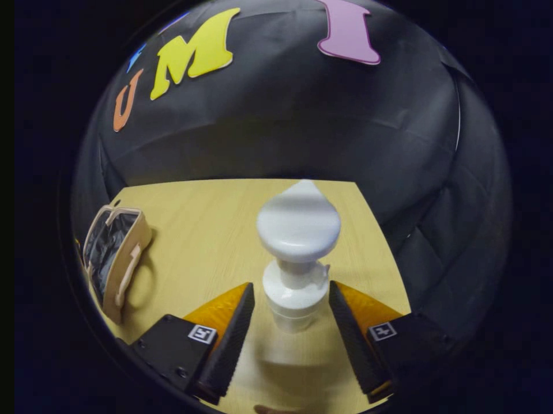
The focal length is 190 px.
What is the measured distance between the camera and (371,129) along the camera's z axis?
46.9 centimetres

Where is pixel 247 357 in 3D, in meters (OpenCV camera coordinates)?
(-0.044, 0.219, 0.166)

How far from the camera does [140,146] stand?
532 millimetres

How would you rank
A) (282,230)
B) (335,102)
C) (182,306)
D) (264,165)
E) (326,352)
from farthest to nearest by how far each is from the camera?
(264,165), (335,102), (182,306), (326,352), (282,230)

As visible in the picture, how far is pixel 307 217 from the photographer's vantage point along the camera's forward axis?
0.308 feet

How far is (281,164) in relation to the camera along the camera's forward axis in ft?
1.872

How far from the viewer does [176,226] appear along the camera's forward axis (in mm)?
395

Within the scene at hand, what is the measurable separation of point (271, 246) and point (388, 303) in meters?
0.260

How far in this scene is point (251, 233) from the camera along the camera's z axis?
36.7 centimetres

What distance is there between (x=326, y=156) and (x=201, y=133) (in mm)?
391

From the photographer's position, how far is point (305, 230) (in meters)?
0.088

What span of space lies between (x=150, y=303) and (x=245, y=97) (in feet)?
1.901

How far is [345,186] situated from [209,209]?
1.222 ft

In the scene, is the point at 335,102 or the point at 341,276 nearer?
the point at 341,276

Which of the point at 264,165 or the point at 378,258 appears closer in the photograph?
the point at 378,258

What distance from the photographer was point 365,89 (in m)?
0.391

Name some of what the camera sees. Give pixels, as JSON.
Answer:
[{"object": "white pump bottle", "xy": [297, 265]}]

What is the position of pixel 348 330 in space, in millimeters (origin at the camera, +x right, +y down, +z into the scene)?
(42, 82, 83)
